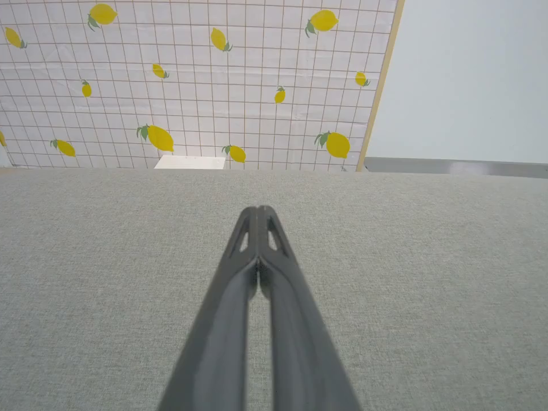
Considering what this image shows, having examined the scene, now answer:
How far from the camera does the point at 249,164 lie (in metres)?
0.942

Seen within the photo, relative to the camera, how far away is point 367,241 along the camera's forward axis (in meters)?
0.311

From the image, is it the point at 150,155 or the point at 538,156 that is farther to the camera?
the point at 538,156

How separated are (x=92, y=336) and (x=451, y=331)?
28.0 centimetres

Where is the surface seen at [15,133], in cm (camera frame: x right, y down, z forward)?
(-85.8, -24.0, 83.3)

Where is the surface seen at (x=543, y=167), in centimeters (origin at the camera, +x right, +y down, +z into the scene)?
(110.8, -15.7, 121.1)

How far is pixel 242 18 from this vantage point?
696mm

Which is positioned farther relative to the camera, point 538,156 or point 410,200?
point 538,156

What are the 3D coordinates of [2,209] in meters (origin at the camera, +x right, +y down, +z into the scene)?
(-0.345, 0.005, 0.320)

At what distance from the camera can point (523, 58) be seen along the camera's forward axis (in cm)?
94.9

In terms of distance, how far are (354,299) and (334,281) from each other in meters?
0.022

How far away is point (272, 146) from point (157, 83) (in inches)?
15.41

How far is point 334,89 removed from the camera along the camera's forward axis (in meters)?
0.812

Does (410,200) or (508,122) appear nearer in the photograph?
(410,200)

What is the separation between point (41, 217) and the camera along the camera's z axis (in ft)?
1.020

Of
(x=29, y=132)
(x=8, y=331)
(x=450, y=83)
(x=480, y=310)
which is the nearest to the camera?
(x=8, y=331)

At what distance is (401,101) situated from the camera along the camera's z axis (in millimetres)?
1005

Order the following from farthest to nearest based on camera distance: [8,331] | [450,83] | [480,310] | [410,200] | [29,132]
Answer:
[450,83], [29,132], [410,200], [480,310], [8,331]

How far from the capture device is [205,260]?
0.271 m

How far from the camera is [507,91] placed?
1009 mm

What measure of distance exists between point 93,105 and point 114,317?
82.1 centimetres

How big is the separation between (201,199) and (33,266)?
0.614 ft

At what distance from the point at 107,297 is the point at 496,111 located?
132.1cm
